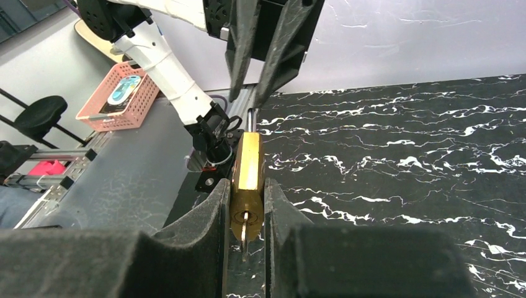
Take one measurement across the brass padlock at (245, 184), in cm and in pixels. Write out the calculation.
Physical size ~ 1.5 cm
Endpoints: (232, 184), (263, 184)
Size in the image = 263 - 232 = 31 px
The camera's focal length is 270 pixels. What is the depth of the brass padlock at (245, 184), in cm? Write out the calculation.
Depth = focal length * physical size / size in the image = 270 * 1.5 / 31 = 13.1 cm
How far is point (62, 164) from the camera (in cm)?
85.0
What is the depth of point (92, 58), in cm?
236.6
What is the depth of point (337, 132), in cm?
62.1
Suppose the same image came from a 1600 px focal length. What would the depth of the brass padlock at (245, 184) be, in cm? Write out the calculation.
Depth = focal length * physical size / size in the image = 1600 * 1.5 / 31 = 77.4 cm
